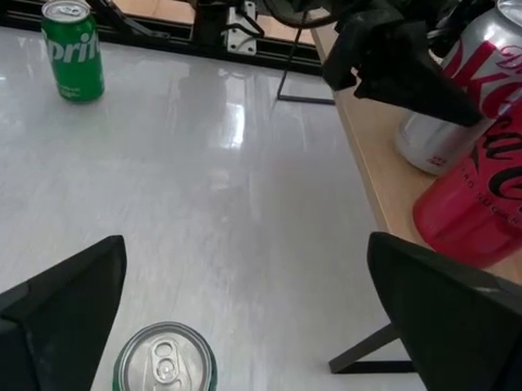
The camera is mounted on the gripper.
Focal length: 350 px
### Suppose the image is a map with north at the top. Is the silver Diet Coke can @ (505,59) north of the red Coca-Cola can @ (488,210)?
yes

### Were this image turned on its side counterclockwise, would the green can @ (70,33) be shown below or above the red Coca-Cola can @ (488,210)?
below

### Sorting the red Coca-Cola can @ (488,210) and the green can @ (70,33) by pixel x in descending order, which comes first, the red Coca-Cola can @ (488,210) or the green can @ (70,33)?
the red Coca-Cola can

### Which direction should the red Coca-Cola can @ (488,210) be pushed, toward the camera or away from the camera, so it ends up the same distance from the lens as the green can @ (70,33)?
away from the camera

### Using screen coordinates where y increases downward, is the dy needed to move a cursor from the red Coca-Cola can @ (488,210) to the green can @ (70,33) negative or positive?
negative

